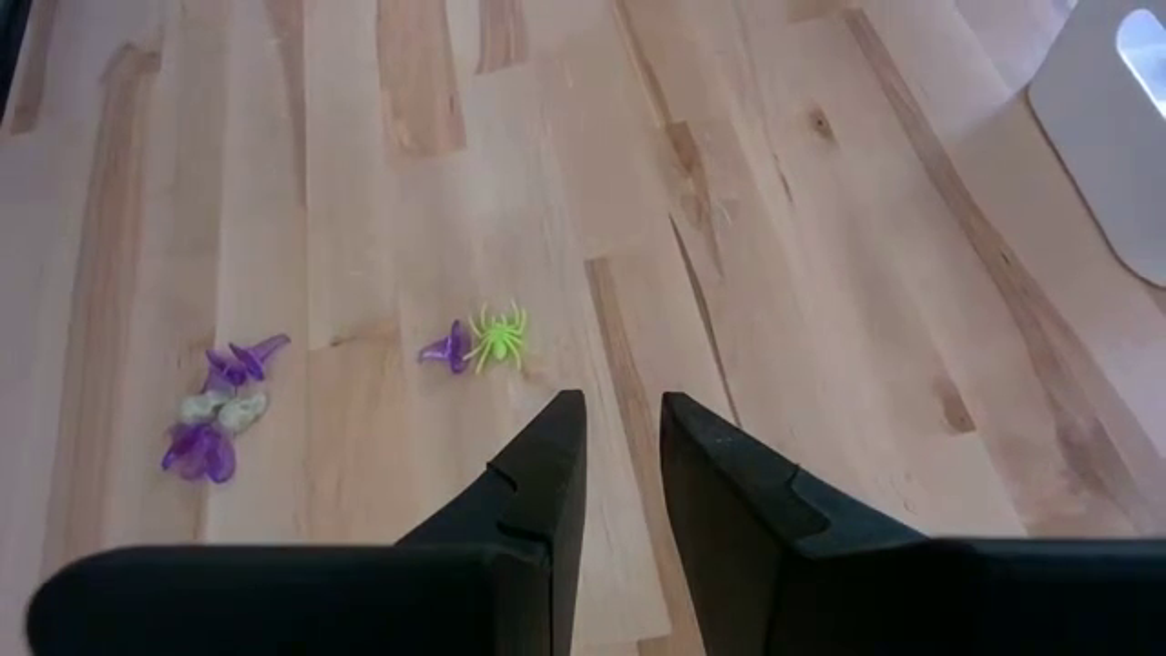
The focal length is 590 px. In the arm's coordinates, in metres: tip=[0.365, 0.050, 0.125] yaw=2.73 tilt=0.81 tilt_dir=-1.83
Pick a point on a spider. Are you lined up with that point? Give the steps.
Spider: pixel (500, 330)
Going straight down, the gripper lands at: (662, 515)
Offset right in the image ≈ -0.066 m
Offset up in the image ≈ 0.078 m
Image right, in the arm's axes = (cos(yaw), sin(yaw)) = (cos(2.73), sin(2.73)) = (-0.916, 0.400)
Image up, in the arm's axes = (-sin(yaw), cos(yaw)) = (-0.400, -0.916)
Move = offset right * image right + offset up * image up = -0.066 * (-0.916, 0.400) + 0.078 * (-0.400, -0.916) = (0.029, -0.098) m
Goal = tip + move = (0.365, 0.050) + (0.029, -0.098) = (0.394, -0.048) m
Length of the move = sqrt(0.029^2 + (-0.098)^2) = 0.102 m
Lined up (within 0.02 m)? 0.102 >= 0.02, so no
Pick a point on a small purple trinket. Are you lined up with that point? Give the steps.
Small purple trinket: pixel (447, 348)
Going straight down, the gripper lands at: (662, 515)
Offset right in the image ≈ -0.089 m
Offset up in the image ≈ 0.070 m
Image right, in the arm's axes = (cos(yaw), sin(yaw)) = (cos(2.73), sin(2.73)) = (-0.916, 0.400)
Image up, in the arm's axes = (-sin(yaw), cos(yaw)) = (-0.400, -0.916)
Move = offset right * image right + offset up * image up = -0.089 * (-0.916, 0.400) + 0.070 * (-0.400, -0.916) = (0.054, -0.100) m
Goal = tip + move = (0.365, 0.050) + (0.054, -0.100) = (0.419, -0.050) m
Length of the move = sqrt(0.054^2 + (-0.100)^2) = 0.114 m
Lined up (within 0.02 m)? 0.114 >= 0.02, so no
